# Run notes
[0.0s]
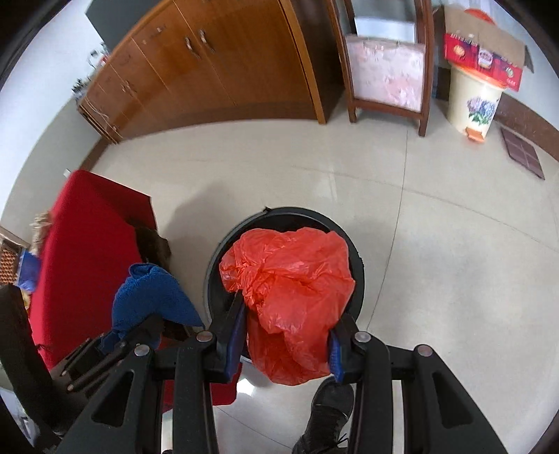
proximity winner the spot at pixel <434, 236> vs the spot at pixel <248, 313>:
the spot at pixel <248, 313>
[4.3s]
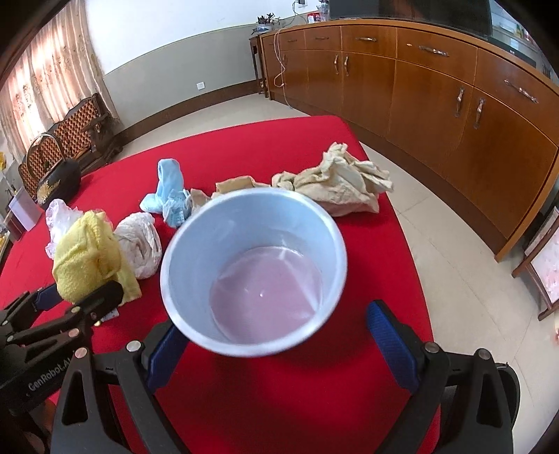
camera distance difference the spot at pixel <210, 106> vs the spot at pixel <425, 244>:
57.7 inches
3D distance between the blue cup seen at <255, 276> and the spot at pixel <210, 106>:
107.0 inches
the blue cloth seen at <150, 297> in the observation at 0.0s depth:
5.9 inches
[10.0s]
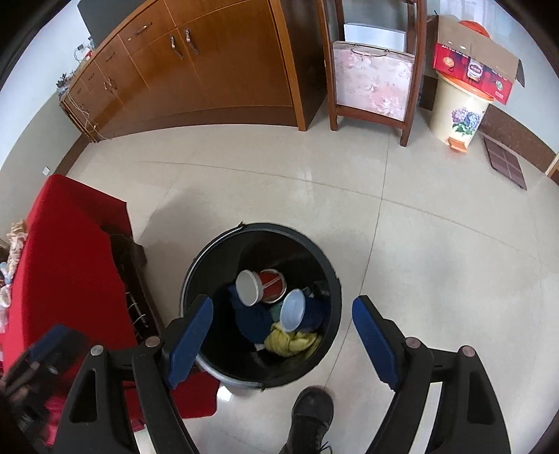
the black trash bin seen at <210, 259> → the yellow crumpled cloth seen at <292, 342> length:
8.6 inches
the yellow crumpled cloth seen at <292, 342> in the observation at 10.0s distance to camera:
14.8 inches
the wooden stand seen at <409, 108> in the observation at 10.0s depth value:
19.8 inches
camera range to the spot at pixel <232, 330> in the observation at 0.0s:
3.4 inches
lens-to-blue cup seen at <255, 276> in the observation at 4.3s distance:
4.9 inches
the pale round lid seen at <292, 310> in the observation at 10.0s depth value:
15.4 inches
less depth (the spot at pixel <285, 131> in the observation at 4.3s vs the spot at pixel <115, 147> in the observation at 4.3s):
the spot at pixel <285, 131> in the observation at 4.3s
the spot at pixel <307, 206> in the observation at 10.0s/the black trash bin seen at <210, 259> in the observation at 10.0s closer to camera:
the black trash bin seen at <210, 259> in the observation at 10.0s
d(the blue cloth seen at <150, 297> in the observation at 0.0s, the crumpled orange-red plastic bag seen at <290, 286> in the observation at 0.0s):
4.9 inches
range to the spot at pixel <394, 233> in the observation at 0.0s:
20.0 inches
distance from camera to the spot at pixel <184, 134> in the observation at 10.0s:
37.6 inches
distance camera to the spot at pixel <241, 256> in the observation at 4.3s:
5.2 inches
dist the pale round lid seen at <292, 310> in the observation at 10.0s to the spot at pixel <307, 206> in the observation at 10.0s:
12.9 inches
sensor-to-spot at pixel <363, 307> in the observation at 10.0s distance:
3.9 inches
